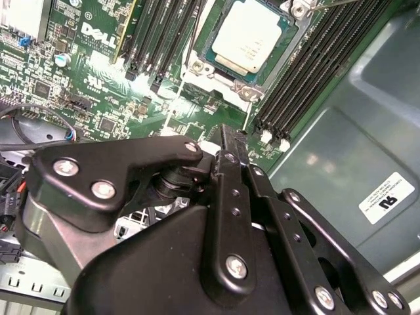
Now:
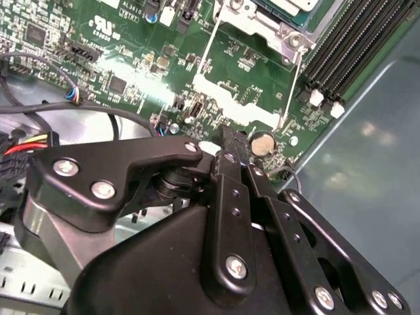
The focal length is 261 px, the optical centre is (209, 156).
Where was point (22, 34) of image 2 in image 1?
[31, 89]
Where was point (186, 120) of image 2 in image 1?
hidden
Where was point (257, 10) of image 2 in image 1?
[215, 72]
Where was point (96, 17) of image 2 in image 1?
[89, 76]
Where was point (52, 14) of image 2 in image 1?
[55, 75]
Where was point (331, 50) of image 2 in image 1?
[277, 98]
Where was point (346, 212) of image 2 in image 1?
hidden
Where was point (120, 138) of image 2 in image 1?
hidden
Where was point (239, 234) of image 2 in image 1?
on the gripper
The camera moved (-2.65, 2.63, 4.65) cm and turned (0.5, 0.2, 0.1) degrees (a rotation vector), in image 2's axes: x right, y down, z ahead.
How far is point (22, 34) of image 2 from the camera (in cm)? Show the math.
In image 1: (31, 89)
Lens distortion: small
Corrected for the turn = (31, 89) rotated by (-0.5, -0.2, -0.1) degrees = (30, 92)
Parallax in y = 92 - 34 = 58 px
Pixels from centre = 92 - 156 = -64 px
Depth = (focal length * move down - pixels from centre * move ahead) / parallax = (261 * 2.63 - (-64) * 4.65) / 58 = (686.43 - (-297.6)) / 58 = 984.03 / 58 = 17.0 cm
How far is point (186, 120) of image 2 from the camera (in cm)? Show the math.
In image 1: hidden, so can't triangulate
Estimated depth ~ 19.5 cm
